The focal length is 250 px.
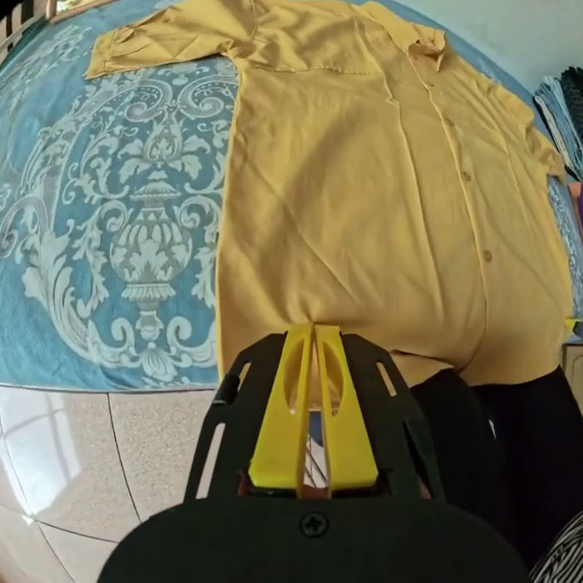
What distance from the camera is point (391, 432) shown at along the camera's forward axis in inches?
2.51

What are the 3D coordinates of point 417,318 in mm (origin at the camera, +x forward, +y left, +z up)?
(225, -124, -23)

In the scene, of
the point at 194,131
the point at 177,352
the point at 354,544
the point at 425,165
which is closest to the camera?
the point at 354,544

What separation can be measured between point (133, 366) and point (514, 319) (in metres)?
0.456

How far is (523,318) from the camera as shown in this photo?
26.6 cm

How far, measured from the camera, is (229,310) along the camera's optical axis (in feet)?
0.620

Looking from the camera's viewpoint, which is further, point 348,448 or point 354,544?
point 348,448

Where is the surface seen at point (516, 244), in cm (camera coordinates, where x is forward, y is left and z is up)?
(29.0, -34.6, 9.1)

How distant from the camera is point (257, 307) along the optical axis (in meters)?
0.195

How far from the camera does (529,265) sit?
290 millimetres

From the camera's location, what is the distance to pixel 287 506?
43 millimetres

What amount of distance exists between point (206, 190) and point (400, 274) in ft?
0.640

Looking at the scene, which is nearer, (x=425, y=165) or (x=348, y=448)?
(x=348, y=448)

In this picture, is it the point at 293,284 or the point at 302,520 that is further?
the point at 293,284

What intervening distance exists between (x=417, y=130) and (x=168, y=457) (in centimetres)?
98.7

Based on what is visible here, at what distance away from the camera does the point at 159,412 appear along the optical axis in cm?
64.7

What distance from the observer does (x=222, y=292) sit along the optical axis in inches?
7.48

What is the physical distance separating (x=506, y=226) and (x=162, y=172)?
17.69 inches

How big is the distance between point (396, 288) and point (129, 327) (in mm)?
236

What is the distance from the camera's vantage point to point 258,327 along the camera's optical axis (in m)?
0.195

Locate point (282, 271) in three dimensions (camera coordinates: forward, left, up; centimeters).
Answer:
(20.7, 0.7, 1.7)

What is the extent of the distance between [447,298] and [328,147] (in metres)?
0.203

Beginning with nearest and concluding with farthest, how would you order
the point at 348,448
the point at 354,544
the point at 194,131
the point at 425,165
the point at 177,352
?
the point at 354,544 → the point at 348,448 → the point at 177,352 → the point at 194,131 → the point at 425,165
